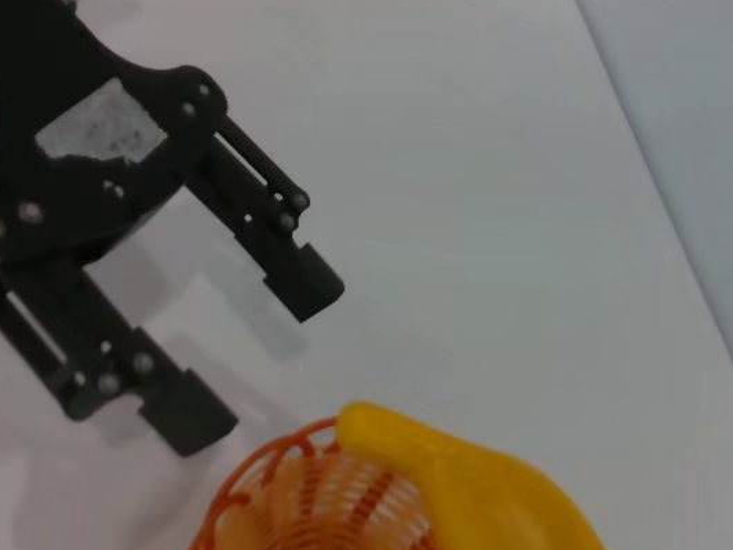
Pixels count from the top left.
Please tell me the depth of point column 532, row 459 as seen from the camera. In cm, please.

35.1 centimeters

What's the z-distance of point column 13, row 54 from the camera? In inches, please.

7.5 inches

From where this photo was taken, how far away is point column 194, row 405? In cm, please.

19.2 centimeters

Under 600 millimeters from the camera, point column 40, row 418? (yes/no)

yes

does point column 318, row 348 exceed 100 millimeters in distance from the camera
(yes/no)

yes

